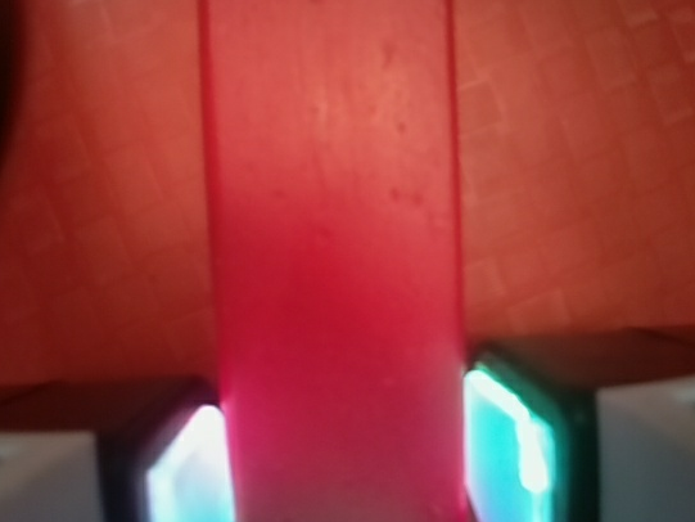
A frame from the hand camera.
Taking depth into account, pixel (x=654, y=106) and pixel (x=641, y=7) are 19 mm apart.
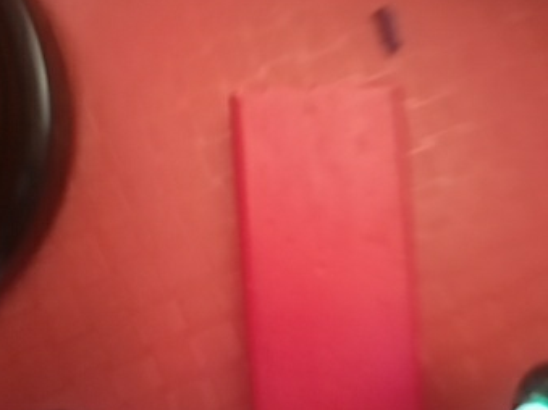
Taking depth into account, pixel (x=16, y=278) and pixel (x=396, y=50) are 97 mm apart.
